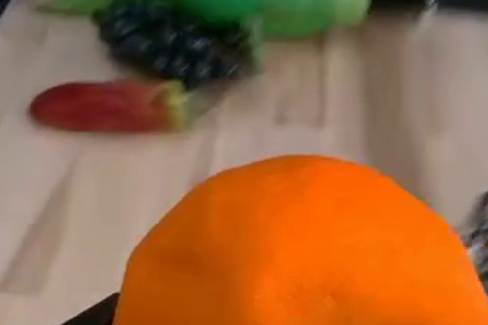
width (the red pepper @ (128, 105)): 0.037 metres.
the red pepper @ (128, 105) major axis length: 0.124 metres.
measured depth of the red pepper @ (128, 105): 0.359 metres.
